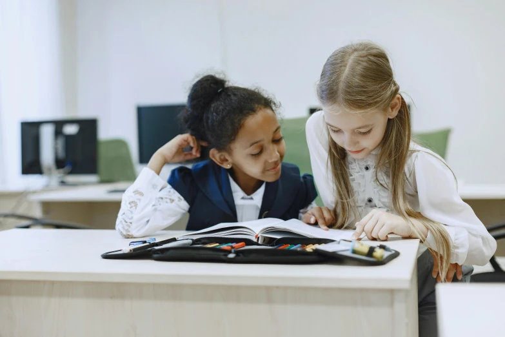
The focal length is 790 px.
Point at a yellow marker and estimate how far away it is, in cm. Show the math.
Position in the image: (366, 249)
Opposite edges: (351, 246), (384, 254)
Size in pixels = √((384 - 351)² + (254 - 246)²) = 34 px
Real size ≈ 5.0 cm
Depth = focal length · real size / size in pixels = 790 · 5.0 / 34 = 116.2 cm
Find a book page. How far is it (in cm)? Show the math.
Position in the image: (235, 229)
Opposite edges: (178, 237), (283, 221)
Size in pixels = √((283 - 178)² + (237 - 221)²) = 106 px
Real size ≈ 18.7 cm
Depth = focal length · real size / size in pixels = 790 · 18.7 / 106 = 139.4 cm
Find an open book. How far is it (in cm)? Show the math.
Position in the image: (269, 231)
Opposite edges: (180, 236), (353, 231)
Size in pixels = √((353 - 180)² + (236 - 231)²) = 173 px
Real size ≈ 30.2 cm
Depth = focal length · real size / size in pixels = 790 · 30.2 / 173 = 137.9 cm
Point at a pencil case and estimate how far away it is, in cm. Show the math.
Position in the image: (248, 252)
Opposite edges: (104, 254), (398, 254)
Size in pixels = 398 - 104 = 294 px
Real size ≈ 45.6 cm
Depth = focal length · real size / size in pixels = 790 · 45.6 / 294 = 122.5 cm
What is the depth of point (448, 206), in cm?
138.0
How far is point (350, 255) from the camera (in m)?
1.161
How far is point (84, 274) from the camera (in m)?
1.185
